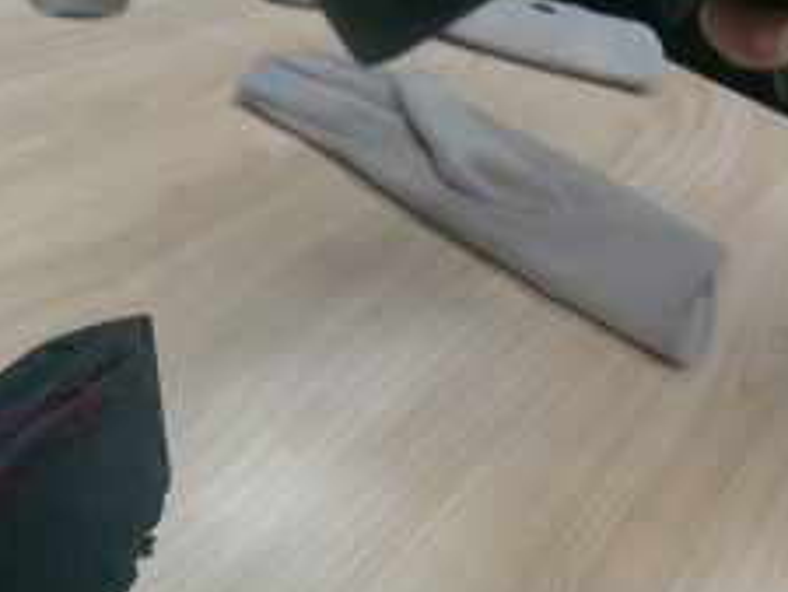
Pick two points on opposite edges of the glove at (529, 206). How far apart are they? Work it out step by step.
Real size: about 23.3 cm
Edges: (272, 59), (709, 310)
Size in pixels = sqrt((709 - 272)^2 + (310 - 59)^2) = 504 px
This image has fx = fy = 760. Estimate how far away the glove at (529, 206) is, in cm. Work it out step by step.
Distance = focal length * real size / size in pixels = 760 * 23.3 / 504 = 35.1 cm
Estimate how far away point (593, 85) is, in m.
0.441
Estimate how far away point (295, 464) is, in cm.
22.6
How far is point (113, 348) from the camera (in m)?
0.077
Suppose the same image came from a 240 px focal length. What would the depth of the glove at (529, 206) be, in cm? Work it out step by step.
Distance = focal length * real size / size in pixels = 240 * 23.3 / 504 = 11.1 cm
